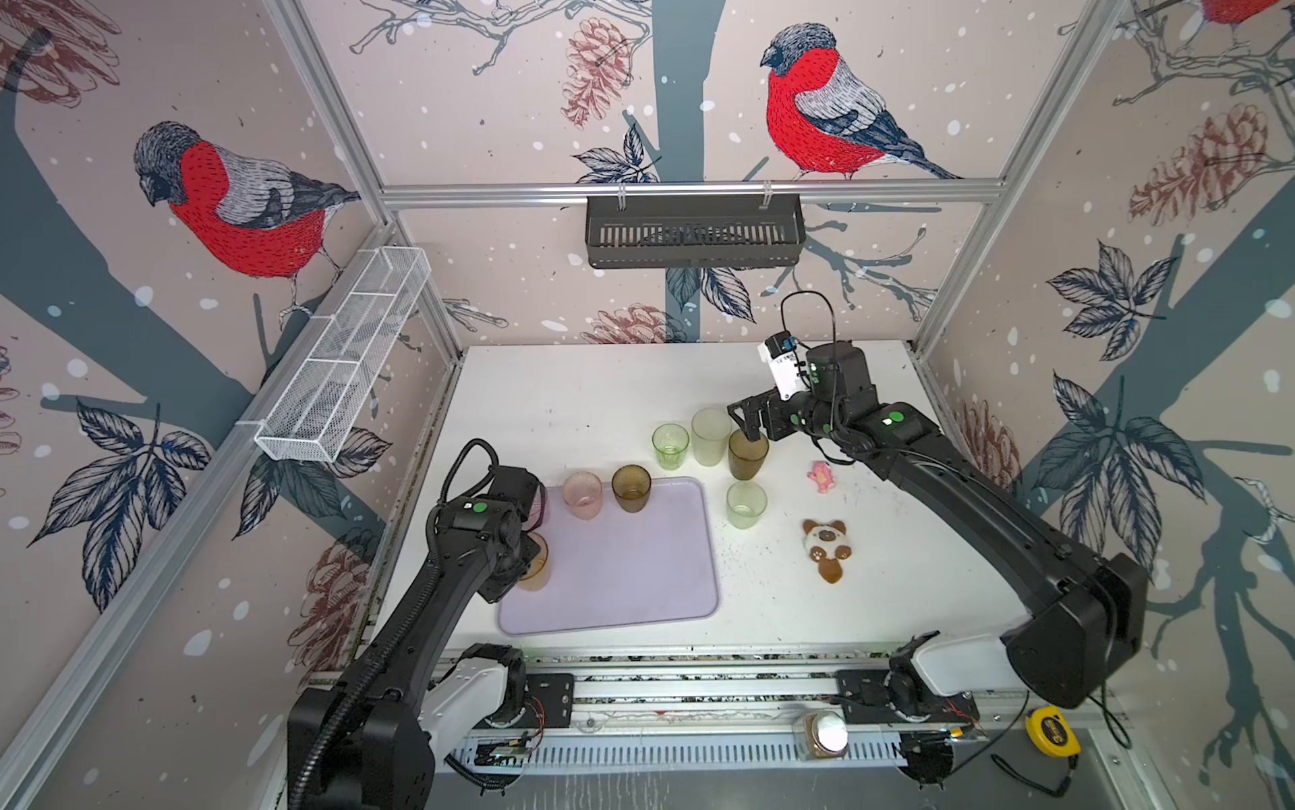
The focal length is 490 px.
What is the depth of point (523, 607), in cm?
82.9
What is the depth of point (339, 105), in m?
0.809
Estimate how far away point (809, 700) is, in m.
0.756
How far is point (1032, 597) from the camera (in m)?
0.434
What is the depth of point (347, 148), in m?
0.852
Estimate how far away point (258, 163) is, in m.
0.698
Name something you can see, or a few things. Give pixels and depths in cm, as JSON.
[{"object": "yellow tape measure", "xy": [1047, 727], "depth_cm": 70.0}, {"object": "small pink toy", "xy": [820, 472], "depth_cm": 97.5}, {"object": "brown white bear toy", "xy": [828, 544], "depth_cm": 87.6}, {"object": "black hanging wire basket", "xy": [622, 231], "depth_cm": 95.3}, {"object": "white lidded jar", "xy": [827, 730], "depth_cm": 62.4}, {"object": "white wire mesh shelf", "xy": [325, 389], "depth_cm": 74.4}]
